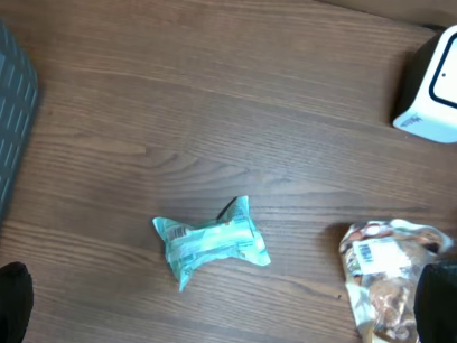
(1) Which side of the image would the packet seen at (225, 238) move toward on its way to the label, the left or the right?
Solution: Right.
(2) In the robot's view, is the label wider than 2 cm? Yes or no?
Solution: Yes.
